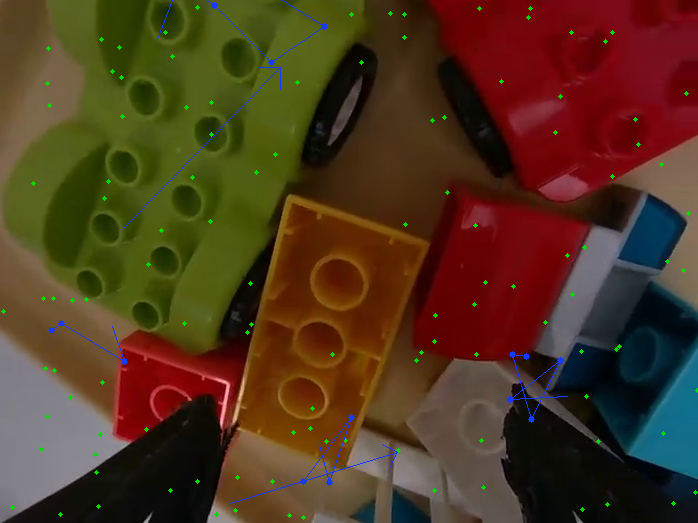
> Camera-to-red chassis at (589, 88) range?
3.0 inches.
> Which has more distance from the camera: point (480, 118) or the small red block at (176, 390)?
The small red block at (176, 390).
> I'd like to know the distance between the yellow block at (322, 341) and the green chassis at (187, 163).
2.1 inches.
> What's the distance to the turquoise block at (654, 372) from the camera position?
3.6 inches.
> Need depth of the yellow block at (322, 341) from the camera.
4.1 inches.
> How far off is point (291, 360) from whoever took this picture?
4.1 inches.
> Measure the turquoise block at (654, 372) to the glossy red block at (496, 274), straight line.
1.7 inches.
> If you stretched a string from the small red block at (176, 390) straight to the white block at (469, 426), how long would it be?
3.1 inches.
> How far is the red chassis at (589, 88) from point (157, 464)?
3.8 inches.
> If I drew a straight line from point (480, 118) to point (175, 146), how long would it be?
2.7 inches.
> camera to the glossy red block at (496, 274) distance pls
3.5 inches.
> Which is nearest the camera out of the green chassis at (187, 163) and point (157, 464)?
Point (157, 464).
